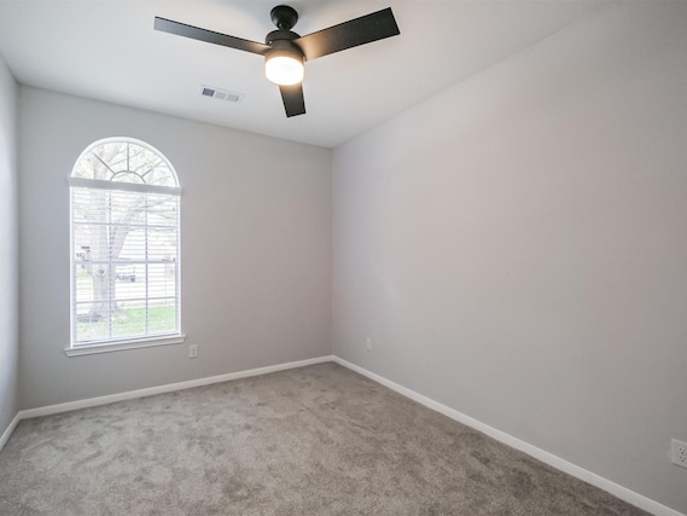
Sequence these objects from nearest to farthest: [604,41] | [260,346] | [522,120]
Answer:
[604,41] < [522,120] < [260,346]

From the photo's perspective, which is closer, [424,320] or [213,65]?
[213,65]

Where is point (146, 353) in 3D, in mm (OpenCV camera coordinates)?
(-1899, 918, 3209)

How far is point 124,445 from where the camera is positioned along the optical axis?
2.33m

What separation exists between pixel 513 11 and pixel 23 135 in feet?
12.1

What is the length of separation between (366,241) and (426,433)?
1992 mm

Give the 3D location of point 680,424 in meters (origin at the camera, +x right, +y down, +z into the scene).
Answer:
(1.65, 0.82, 1.77)

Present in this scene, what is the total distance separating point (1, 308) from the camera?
2285mm

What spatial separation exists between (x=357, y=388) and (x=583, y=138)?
9.04ft

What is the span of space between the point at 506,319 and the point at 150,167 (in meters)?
3.44

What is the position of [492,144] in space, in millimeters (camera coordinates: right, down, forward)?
(1094, -841, 2594)

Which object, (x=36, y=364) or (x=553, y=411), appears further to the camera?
(x=36, y=364)

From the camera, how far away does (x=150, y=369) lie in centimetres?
323

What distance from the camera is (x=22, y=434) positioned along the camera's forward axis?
2.43 m

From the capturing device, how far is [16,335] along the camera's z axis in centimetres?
260

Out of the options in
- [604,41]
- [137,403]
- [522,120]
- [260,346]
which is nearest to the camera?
[604,41]

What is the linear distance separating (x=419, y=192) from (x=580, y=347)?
1711 millimetres

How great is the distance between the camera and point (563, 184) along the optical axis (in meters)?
2.20

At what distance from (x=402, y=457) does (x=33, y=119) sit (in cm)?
387

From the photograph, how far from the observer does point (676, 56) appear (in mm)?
1783

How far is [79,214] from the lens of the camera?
2.97 m

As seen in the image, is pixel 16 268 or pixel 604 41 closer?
pixel 604 41

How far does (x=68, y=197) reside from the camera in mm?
2856
